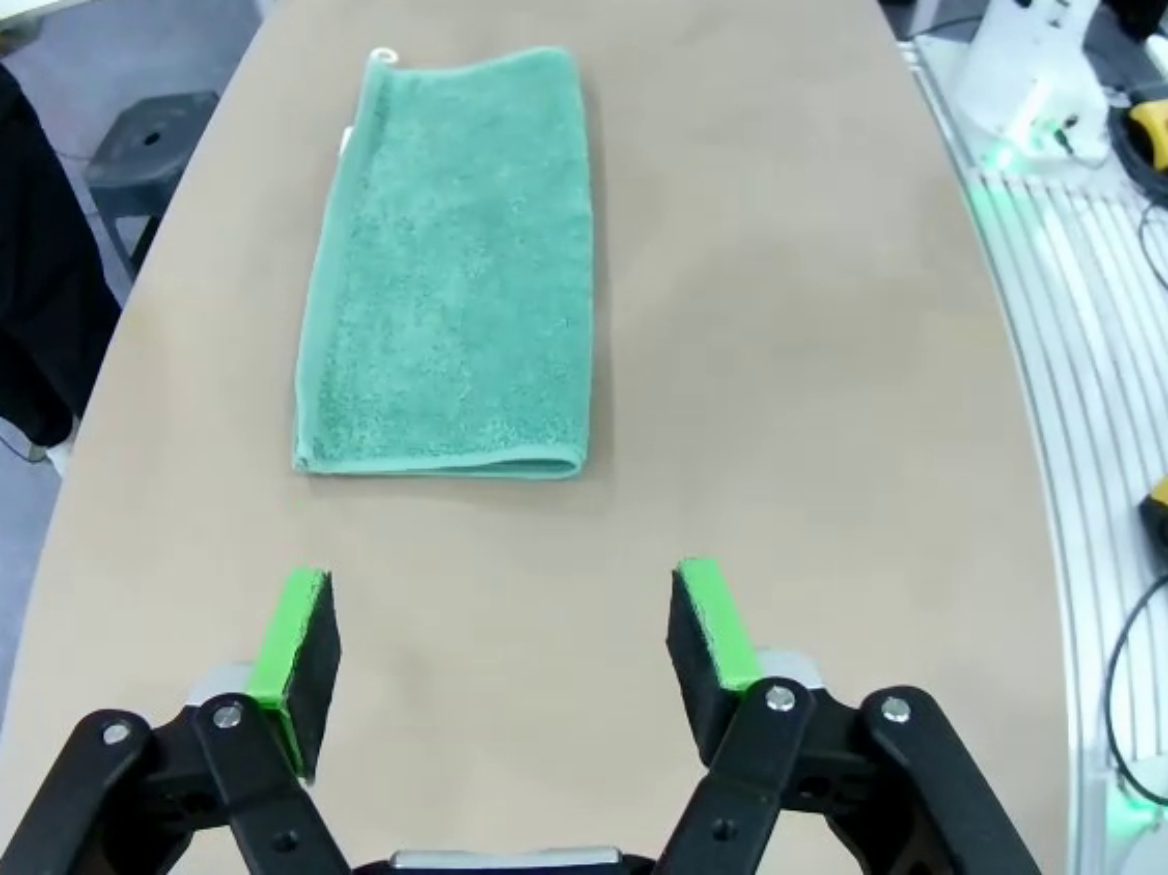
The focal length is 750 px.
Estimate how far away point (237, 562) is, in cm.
38.7
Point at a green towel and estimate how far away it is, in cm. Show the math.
Location: (449, 320)
Edge pixels: (316, 258), (591, 265)
Span in the image = √((591 - 316)² + (265 - 258)²) = 275 px
Physical span ≈ 17.3 cm
Distance from the camera = focal length × physical span / span in the image = 750 × 17.3 / 275 = 47.2 cm
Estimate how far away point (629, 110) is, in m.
0.53
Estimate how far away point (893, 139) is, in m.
0.50
